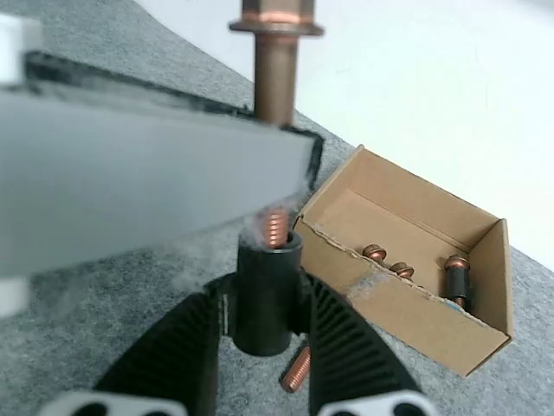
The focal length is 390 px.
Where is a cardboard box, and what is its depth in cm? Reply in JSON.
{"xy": [372, 201], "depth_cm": 39.7}
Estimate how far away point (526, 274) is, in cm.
39.0
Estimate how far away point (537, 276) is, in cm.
39.5
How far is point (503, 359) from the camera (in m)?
0.289
